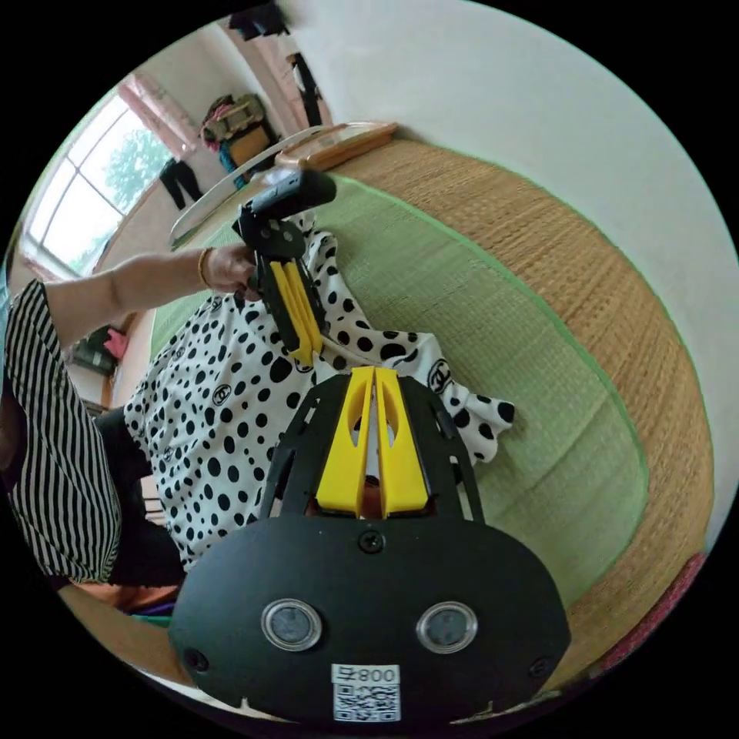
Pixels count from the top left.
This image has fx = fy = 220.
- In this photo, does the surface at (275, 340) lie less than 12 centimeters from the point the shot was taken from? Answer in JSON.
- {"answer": false}
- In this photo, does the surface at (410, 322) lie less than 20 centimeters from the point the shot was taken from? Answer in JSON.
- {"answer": false}
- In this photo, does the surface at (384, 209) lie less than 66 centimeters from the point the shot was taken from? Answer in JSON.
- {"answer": true}
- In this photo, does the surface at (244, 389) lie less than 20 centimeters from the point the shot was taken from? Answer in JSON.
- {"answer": false}
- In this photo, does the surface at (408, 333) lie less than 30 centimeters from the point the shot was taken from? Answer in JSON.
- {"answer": true}
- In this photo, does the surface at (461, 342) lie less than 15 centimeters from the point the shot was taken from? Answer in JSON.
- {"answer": false}
